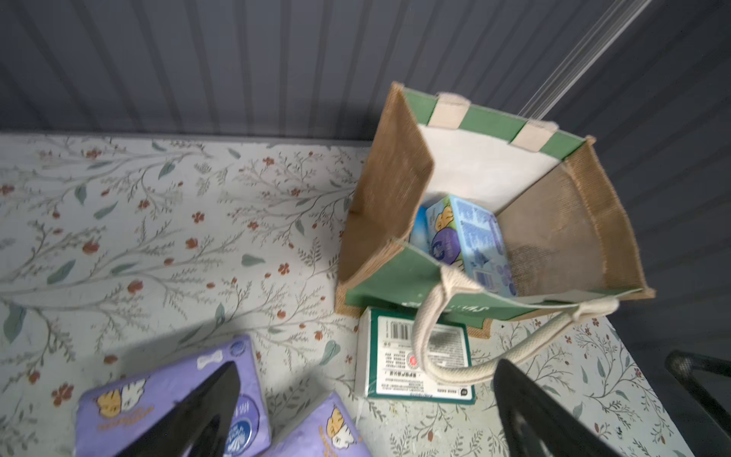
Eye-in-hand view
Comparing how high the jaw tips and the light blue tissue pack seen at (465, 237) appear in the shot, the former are lower.
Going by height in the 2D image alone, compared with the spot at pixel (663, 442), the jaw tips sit higher.
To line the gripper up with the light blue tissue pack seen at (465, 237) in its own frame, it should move 127 mm right and 68 mm down.
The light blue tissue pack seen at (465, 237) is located 265 mm from the end effector's fingertips.
